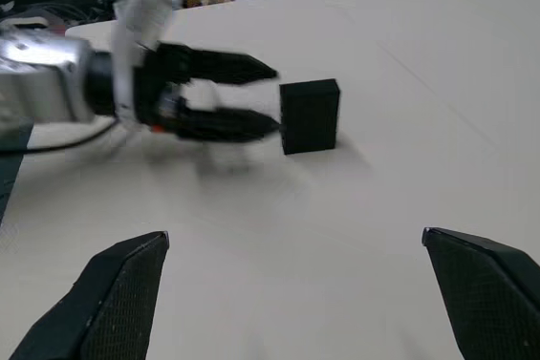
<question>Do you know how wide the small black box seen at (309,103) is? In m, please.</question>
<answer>0.042 metres</answer>
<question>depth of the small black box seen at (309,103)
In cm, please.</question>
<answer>27.2 centimetres</answer>
